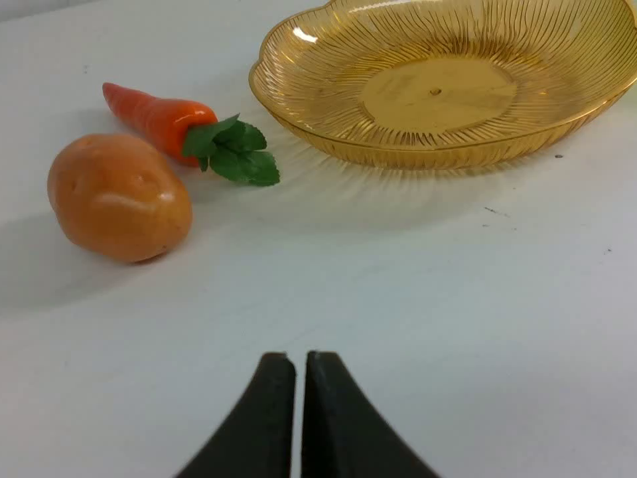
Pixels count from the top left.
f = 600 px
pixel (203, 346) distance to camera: 0.28 meters.
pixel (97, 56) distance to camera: 0.56 meters.
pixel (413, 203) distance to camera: 0.34 meters.
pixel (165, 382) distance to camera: 0.27 meters.
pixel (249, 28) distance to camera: 0.56 meters.
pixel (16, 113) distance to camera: 0.49 meters.
